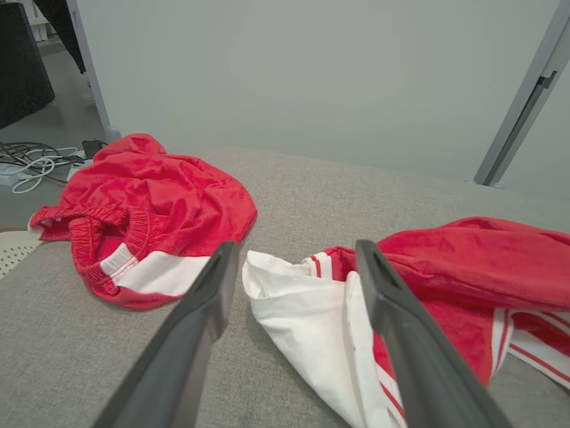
Guess how far the surface at 107,104 is from the lens. [centimeters] A rough figure will do.
81 centimetres
Please compare the surface at 160,276 and the surface at 238,353 and say which is nearer to the camera.
the surface at 238,353
Please tell me the depth of the surface at 167,108 as seen from the camera. [centimeters] A rough figure will do.
77 centimetres
How far away does the surface at 370,21 sit from the point where this was shot, in centimeters? A rough figure will do.
57 centimetres
